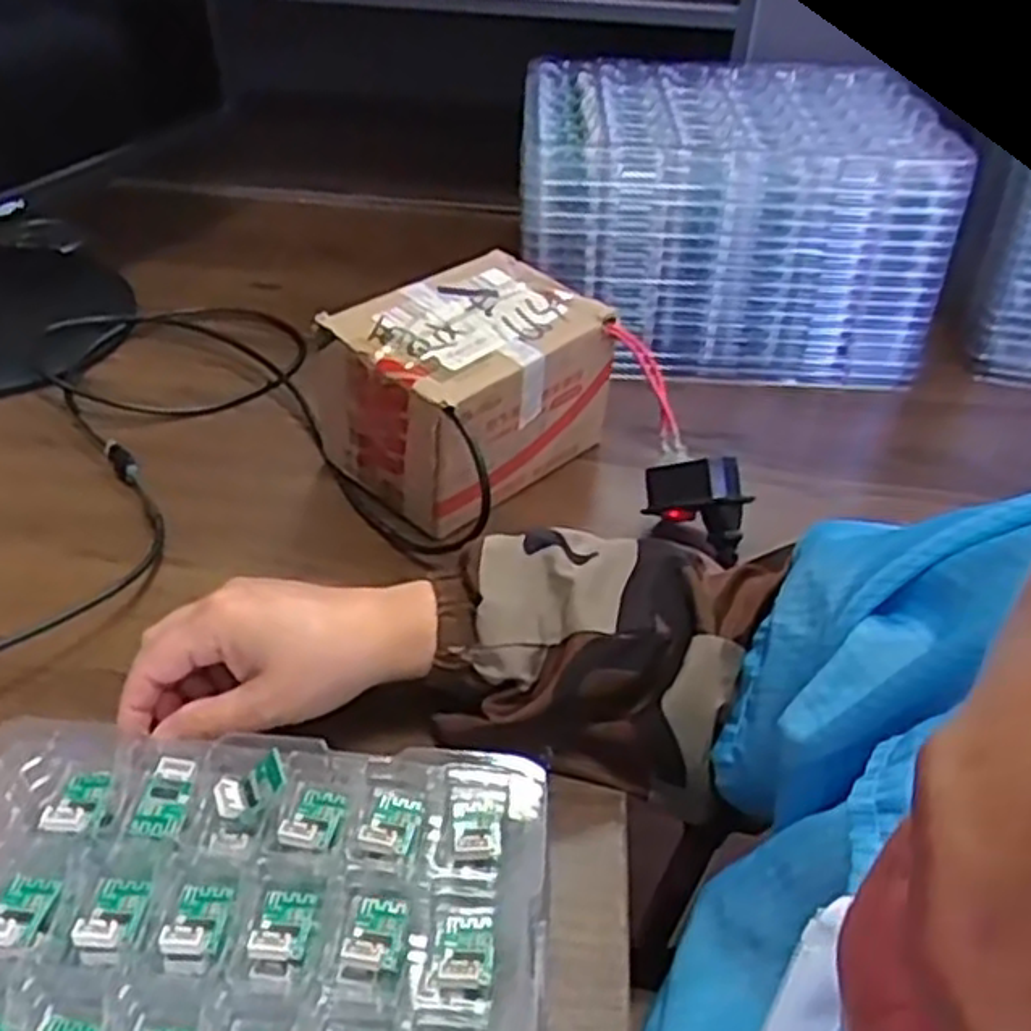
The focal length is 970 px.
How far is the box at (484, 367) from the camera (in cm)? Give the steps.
Edge pixels: (316, 420), (613, 311)
True span ≈ 18.9 cm
Apparent span = √((613 - 316)² + (420 - 311)²) = 316 px
Depth = focal length × true span / apparent span = 970 × 18.9 / 316 = 58.0 cm
